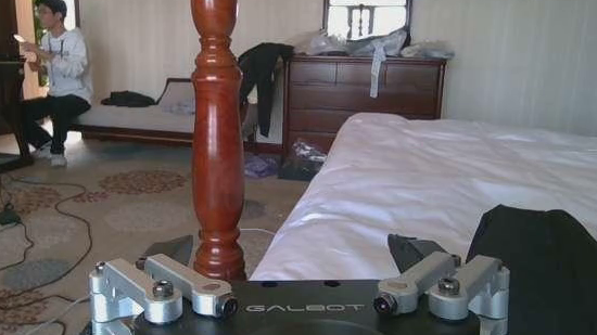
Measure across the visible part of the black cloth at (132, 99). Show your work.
Physical size ≈ 45.6 cm
Edge pixels: (103, 99), (153, 99)
Size in the image = 153 − 103 = 50 px
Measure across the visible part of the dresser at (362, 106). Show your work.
Physical size ≈ 114.3 cm
Edge pixels: (284, 105), (441, 109)
Size in the image = √((441 − 284)² + (109 − 105)²) = 157 px
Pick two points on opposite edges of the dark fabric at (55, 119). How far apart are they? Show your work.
Physical size ≈ 44.1 cm
Edge pixels: (54, 96), (57, 153)
Size in the image = √((57 − 54)² + (153 − 96)²) = 57 px
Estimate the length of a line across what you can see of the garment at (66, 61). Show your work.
Physical size ≈ 46.2 cm
Edge pixels: (62, 34), (71, 93)
Size in the image = √((71 − 62)² + (93 − 34)²) = 60 px
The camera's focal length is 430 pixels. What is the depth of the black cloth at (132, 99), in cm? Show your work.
Distance = focal length × physical size ÷ size in the image = 430 × 45.6 ÷ 50 = 392.2 cm
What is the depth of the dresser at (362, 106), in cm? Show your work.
Distance = focal length × physical size ÷ size in the image = 430 × 114.3 ÷ 157 = 313.1 cm
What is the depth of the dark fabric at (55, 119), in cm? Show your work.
Distance = focal length × physical size ÷ size in the image = 430 × 44.1 ÷ 57 = 332.7 cm
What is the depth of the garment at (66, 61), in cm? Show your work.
Distance = focal length × physical size ÷ size in the image = 430 × 46.2 ÷ 60 = 331.1 cm
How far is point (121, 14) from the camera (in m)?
3.99
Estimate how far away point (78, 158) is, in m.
3.42
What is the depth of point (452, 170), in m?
0.93
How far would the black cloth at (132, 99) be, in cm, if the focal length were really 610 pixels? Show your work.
Distance = focal length × physical size ÷ size in the image = 610 × 45.6 ÷ 50 = 556.3 cm
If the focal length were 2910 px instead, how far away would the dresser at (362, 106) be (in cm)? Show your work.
Distance = focal length × physical size ÷ size in the image = 2910 × 114.3 ÷ 157 = 2118.6 cm
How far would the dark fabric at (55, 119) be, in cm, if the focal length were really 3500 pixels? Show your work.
Distance = focal length × physical size ÷ size in the image = 3500 × 44.1 ÷ 57 = 2707.9 cm
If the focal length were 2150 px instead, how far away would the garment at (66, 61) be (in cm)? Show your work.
Distance = focal length × physical size ÷ size in the image = 2150 × 46.2 ÷ 60 = 1655.5 cm
